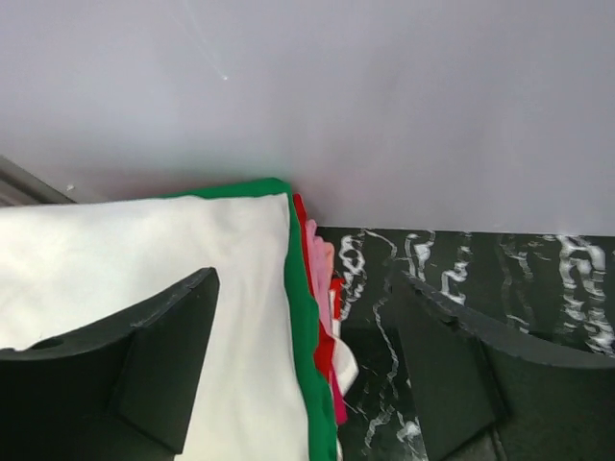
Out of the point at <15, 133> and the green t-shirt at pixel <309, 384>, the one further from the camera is the point at <15, 133>.
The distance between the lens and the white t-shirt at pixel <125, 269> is 24.4 cm.
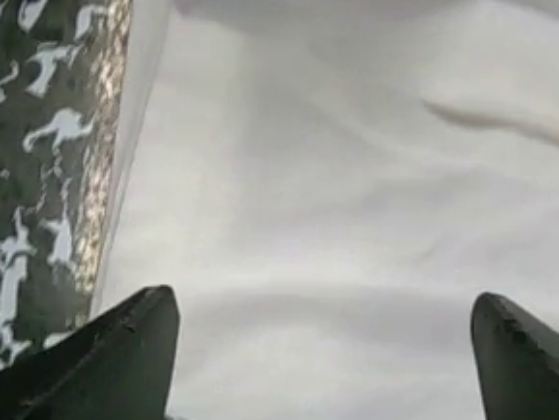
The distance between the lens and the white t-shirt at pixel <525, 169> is 22.7 cm.
